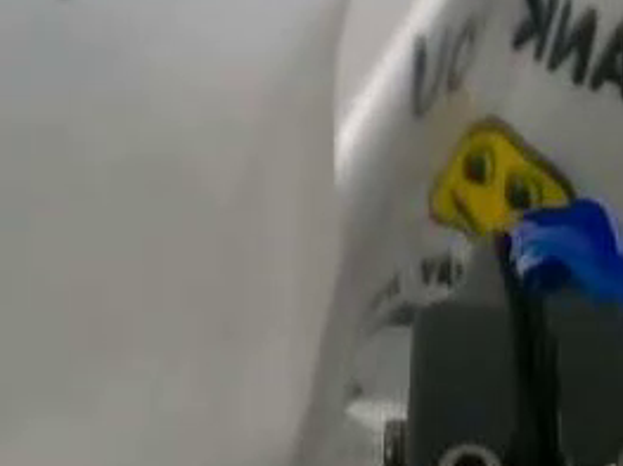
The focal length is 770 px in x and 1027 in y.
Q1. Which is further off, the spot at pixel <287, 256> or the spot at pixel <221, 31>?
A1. spot at pixel <287, 256>

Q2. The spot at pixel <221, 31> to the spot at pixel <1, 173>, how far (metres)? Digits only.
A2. 0.117

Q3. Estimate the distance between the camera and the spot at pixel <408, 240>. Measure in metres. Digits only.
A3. 0.475

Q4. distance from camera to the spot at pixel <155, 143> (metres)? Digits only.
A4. 0.414

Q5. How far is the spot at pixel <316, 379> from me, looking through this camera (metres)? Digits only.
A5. 0.425

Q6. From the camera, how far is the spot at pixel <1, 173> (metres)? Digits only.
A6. 0.400

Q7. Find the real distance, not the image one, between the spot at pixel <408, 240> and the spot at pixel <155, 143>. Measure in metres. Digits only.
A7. 0.156

